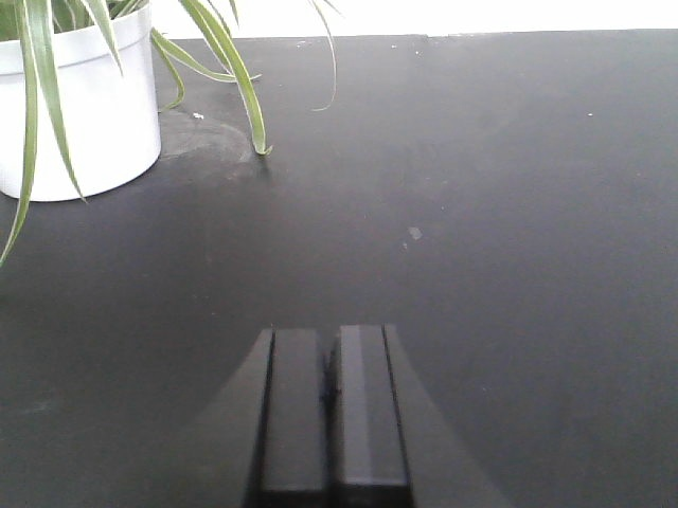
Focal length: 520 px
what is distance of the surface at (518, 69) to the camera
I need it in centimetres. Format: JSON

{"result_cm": 61.7}

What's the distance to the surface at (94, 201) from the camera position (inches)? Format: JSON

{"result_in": 16.4}

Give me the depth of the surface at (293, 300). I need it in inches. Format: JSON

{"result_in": 12.7}

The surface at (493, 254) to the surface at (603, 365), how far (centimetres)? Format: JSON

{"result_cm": 9.9}

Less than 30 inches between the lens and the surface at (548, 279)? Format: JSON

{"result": true}

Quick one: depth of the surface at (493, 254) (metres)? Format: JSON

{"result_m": 0.350}

